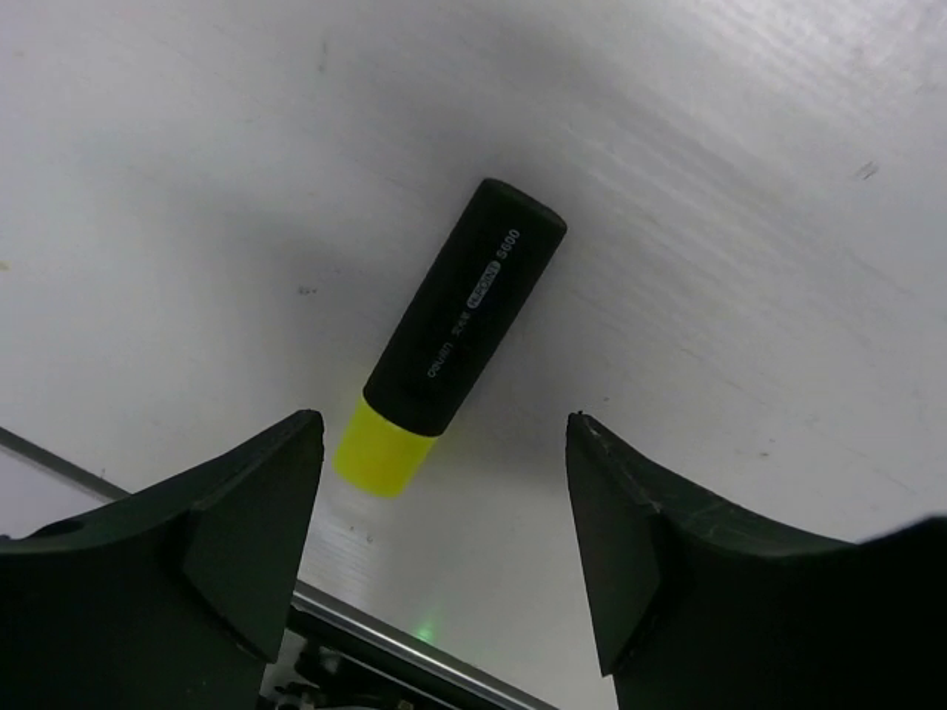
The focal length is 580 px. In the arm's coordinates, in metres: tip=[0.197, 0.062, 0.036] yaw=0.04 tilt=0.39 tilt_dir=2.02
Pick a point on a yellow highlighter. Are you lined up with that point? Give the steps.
Yellow highlighter: pixel (489, 266)
Where the gripper would land: (453, 390)
Gap right in the picture: about 0.008 m
Gap up in the picture: about 0.037 m
Picture right, in the arm's axes = (cos(yaw), sin(yaw)) = (cos(0.04), sin(0.04)) = (0.999, 0.040)
Picture up, in the arm's axes = (-sin(yaw), cos(yaw)) = (-0.040, 0.999)
Move = gap right * picture right + gap up * picture up = 0.008 * (0.999, 0.040) + 0.037 * (-0.040, 0.999) = (0.007, 0.037) m
New position = tip + move = (0.197, 0.062) + (0.007, 0.037) = (0.204, 0.099) m
Length of the move = sqrt(0.007^2 + 0.037^2) = 0.038 m
Lined up (within 0.02 m)? 0.038 >= 0.02, so no
